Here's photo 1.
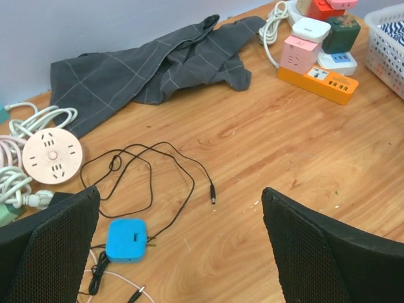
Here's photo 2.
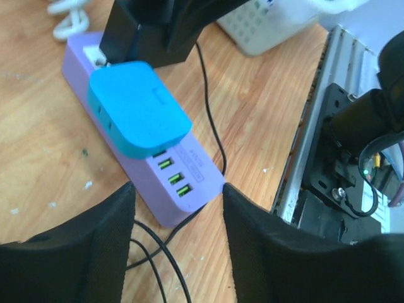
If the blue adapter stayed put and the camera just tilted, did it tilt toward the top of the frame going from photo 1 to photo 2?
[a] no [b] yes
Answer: a
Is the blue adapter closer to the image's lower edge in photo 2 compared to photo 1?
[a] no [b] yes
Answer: a
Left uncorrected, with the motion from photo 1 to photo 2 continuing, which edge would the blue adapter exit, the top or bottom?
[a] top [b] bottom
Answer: a
